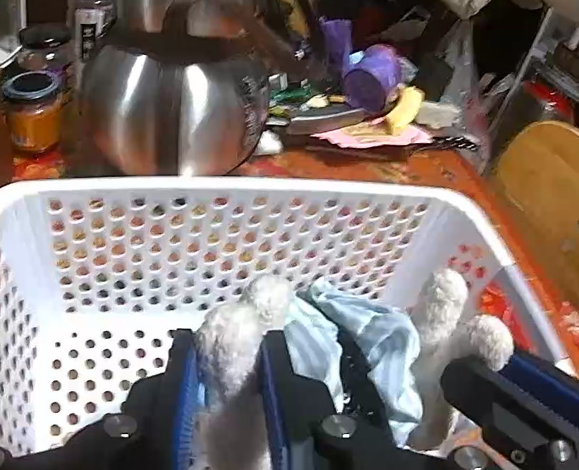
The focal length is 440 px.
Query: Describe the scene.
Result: A white basket sits on a cluttered table, with a light blue cloth and fuzzy, pale gripper fingertips in or over it. Behind it are a shiny metal pot, some jars and a pile of odds and ends, including a purple object.
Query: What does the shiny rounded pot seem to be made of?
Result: It seems to be made of polished metal, probably stainless steel.
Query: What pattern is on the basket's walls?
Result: Rows of small holes
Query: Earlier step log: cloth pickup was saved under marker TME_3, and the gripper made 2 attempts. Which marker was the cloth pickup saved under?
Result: TME_3
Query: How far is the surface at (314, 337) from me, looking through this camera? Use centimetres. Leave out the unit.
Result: 13.9
